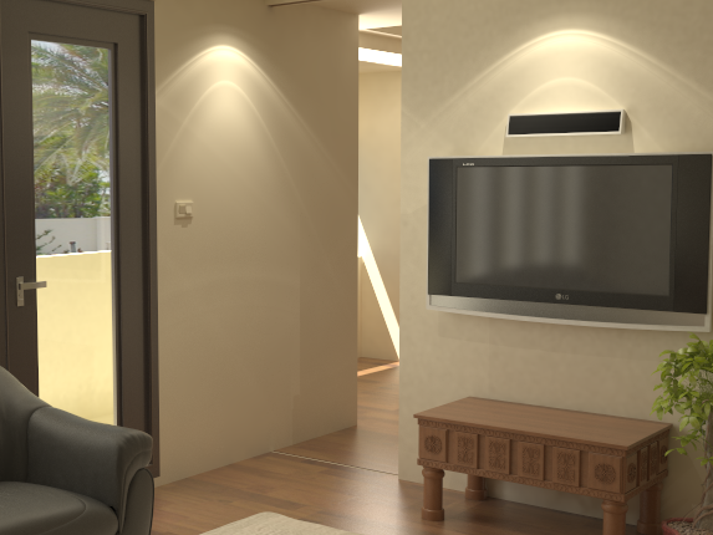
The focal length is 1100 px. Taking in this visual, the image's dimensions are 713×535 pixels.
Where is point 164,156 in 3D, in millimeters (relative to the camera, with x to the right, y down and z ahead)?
(-974, -566, 5555)

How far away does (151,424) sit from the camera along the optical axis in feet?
18.2

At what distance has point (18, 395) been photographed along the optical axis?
4.34 meters

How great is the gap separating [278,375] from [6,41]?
101 inches

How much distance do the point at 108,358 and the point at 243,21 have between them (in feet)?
6.56

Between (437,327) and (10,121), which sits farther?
(437,327)

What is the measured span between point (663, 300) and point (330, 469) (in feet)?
6.84

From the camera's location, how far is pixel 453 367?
5.62 m

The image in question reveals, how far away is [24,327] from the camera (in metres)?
4.88

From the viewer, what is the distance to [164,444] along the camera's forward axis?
565cm

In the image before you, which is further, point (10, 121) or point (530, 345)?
point (530, 345)

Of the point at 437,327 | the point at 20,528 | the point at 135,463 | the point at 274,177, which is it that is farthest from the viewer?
the point at 274,177

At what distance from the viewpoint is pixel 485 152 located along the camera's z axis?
5448mm

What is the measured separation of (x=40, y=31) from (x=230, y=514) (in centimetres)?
240

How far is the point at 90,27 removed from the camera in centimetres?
513

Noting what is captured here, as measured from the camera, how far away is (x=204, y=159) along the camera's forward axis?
5804mm

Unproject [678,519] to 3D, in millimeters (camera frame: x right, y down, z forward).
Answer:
(1356, 1066, 4780)

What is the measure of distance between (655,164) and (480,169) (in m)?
0.83

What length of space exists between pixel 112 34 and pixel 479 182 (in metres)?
1.90

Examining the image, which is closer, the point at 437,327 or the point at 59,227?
the point at 59,227

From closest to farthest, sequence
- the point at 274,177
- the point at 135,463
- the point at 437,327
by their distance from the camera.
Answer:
the point at 135,463
the point at 437,327
the point at 274,177

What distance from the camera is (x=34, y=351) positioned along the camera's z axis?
4.94 m

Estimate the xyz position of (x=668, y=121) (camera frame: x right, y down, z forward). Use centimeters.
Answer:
(135, -64, 495)
